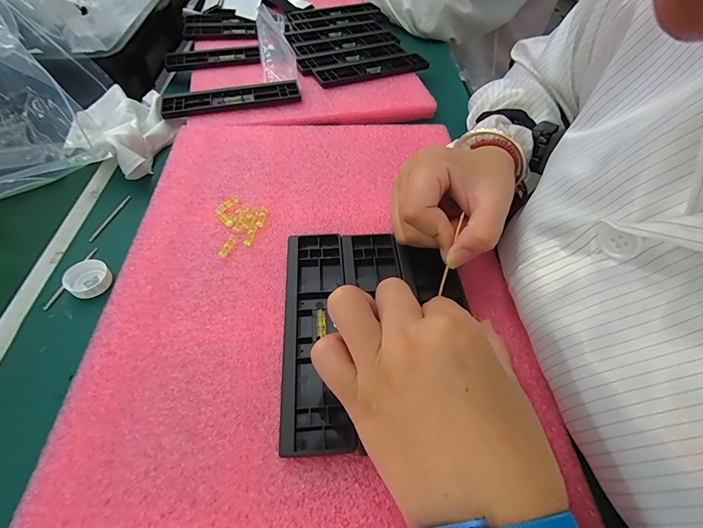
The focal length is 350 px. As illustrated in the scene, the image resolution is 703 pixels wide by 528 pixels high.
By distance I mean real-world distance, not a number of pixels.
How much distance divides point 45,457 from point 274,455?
4.90 inches

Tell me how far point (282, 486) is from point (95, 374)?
0.138m

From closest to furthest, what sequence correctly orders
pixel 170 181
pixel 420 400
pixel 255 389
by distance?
pixel 420 400
pixel 255 389
pixel 170 181

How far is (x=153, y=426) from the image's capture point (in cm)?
20.5

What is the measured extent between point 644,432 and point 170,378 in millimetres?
253

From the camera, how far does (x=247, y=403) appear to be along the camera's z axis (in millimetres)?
214

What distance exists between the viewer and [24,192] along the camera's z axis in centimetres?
35.7

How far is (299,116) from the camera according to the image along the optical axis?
415 mm

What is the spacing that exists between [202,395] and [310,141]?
0.273 meters

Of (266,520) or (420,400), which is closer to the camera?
(420,400)

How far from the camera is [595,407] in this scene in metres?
0.175

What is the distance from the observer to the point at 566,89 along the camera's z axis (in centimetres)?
33.3

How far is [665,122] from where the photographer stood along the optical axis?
0.573ft

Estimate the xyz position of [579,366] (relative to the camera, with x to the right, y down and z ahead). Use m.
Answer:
(0.120, 0.054, 0.185)

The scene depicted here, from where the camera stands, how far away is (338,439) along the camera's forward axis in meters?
0.195

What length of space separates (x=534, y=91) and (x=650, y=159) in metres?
0.185

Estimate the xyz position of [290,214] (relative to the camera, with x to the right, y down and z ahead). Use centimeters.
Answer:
(-5.4, -4.4, 31.4)

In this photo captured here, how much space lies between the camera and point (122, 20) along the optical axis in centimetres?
52.5

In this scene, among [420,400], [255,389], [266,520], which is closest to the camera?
[420,400]

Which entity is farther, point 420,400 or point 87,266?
point 87,266

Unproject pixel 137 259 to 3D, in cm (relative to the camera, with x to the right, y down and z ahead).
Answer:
(-16.9, -0.3, 27.9)

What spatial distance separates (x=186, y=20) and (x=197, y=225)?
443 mm

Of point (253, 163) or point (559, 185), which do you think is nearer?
point (559, 185)
